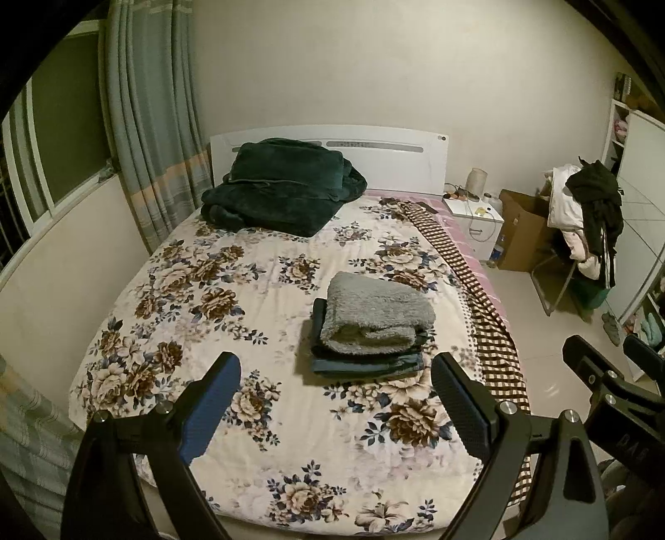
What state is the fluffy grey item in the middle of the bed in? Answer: folded
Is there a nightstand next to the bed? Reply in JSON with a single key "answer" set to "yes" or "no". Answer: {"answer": "yes"}
Looking at this photo, what's the depth of the white nightstand at <477, 224>? (Unit: cm) Answer: 146.6 centimetres
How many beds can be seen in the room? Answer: one bed
